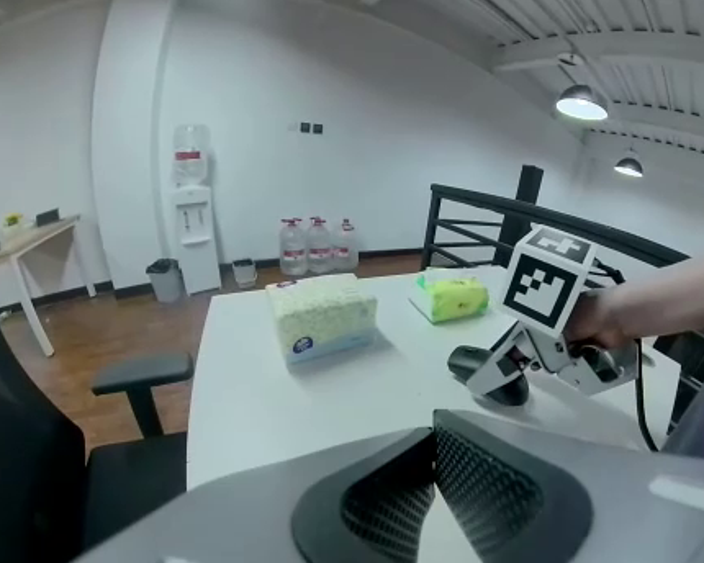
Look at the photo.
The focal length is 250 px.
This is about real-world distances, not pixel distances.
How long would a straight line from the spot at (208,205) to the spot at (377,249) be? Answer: Roughly 1.61 m
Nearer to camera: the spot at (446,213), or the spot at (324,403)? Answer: The spot at (324,403)
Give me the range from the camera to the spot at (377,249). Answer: Roughly 2.66 m
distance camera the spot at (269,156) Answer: Roughly 2.02 m
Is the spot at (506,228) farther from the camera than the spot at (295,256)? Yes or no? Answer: No
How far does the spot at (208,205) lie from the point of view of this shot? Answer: Roughly 1.77 m
